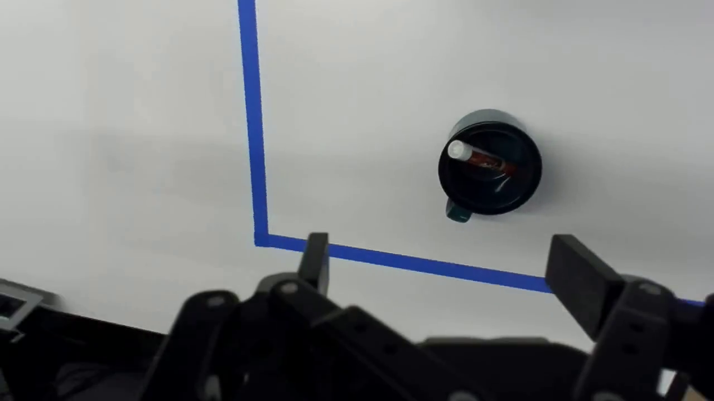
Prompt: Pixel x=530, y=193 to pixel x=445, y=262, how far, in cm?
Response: Around 19.9 cm.

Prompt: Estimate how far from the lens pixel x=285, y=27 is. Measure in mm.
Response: About 503 mm from the camera.

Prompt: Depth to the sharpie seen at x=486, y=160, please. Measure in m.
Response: Somewhere near 0.437 m.

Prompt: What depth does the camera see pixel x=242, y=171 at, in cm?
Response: 60.5 cm, roughly.

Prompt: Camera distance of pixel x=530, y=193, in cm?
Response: Around 41.9 cm.

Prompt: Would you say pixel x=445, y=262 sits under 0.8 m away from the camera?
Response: yes

